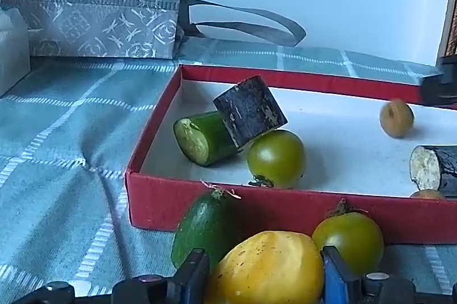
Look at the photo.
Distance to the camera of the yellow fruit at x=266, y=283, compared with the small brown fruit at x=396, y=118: closer.
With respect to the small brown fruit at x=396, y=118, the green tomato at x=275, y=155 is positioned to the left in the frame.
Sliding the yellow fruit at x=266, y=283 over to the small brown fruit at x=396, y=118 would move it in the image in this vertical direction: up.
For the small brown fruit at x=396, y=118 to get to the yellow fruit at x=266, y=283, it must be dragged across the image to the left.
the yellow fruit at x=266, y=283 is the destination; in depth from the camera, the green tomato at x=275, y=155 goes closer
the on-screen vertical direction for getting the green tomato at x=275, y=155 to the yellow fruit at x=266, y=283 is down
